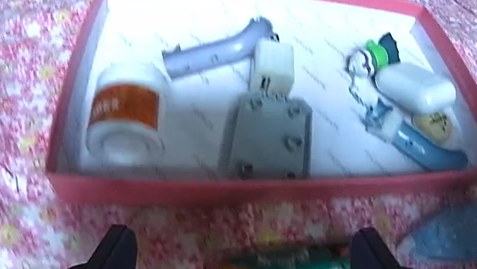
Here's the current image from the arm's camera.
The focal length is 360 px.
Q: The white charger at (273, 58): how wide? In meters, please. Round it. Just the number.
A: 0.03
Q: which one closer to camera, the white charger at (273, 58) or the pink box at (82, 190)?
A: pink box
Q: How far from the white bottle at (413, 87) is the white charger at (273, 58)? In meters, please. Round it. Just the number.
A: 0.09
